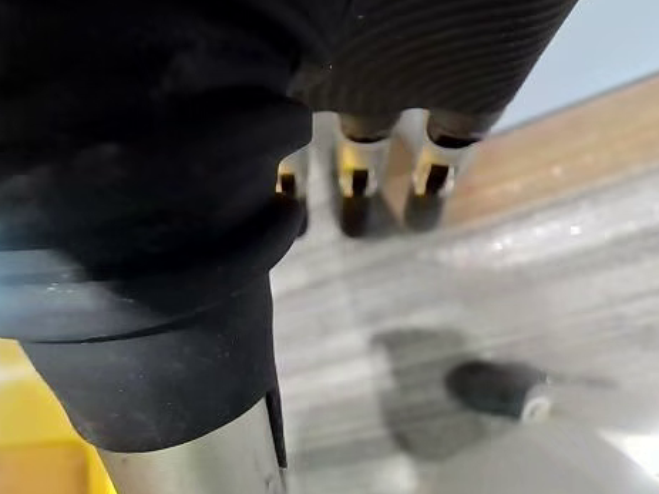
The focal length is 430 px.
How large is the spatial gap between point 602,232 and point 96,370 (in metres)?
0.60

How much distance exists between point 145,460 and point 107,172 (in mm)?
52

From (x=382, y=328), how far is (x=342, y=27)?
539mm

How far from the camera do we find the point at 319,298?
0.62 meters

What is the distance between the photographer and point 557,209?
560mm

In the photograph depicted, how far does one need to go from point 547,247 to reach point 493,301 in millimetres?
92

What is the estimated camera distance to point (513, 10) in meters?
0.08

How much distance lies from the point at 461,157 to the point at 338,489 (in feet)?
1.76

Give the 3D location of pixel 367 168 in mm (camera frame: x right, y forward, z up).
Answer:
(14, 167, 29)

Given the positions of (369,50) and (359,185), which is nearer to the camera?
(369,50)

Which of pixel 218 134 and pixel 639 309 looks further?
pixel 639 309

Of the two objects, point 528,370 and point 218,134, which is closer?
point 218,134

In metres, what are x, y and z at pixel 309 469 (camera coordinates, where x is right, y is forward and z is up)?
(-0.028, 0.572, -0.310)

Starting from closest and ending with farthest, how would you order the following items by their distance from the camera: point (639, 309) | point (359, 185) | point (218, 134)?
point (218, 134)
point (359, 185)
point (639, 309)

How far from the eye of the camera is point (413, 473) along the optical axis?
1.760 ft

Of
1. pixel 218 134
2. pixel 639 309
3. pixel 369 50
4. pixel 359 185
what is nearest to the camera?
pixel 218 134

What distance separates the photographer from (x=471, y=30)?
0.08 m

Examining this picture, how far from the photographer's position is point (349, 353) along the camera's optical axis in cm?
59.2

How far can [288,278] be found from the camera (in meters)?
0.64

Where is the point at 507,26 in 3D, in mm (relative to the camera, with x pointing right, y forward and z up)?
(31, 81, 39)

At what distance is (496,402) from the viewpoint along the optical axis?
1.738ft

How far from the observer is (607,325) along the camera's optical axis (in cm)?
52.1

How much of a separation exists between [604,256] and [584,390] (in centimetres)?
16.1
